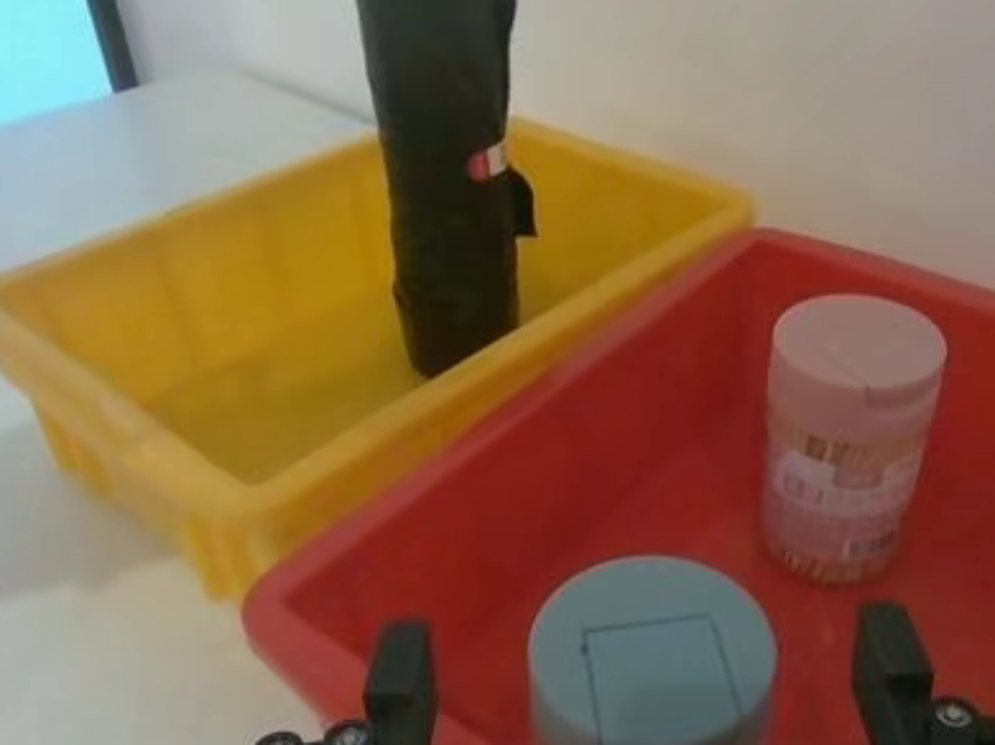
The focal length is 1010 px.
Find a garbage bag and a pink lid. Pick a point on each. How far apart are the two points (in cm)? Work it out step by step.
Garbage bag: at (440, 121), depth ≈ 34.0 cm
Pink lid: at (858, 348), depth ≈ 28.5 cm
Offset across the image ≈ 15.2 cm
Depth offset = 34.0 - 28.5 = 5.5 cm
Total distance = √(offset across the image² + depth offset²) = √(15.2² + 5.5²) = 16.2 cm
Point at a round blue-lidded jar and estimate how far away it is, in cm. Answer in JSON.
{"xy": [651, 682], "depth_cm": 19.0}
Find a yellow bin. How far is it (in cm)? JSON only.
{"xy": [121, 325], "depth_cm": 37.8}
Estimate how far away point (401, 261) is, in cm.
38.0
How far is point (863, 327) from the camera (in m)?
0.292
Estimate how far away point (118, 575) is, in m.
0.326
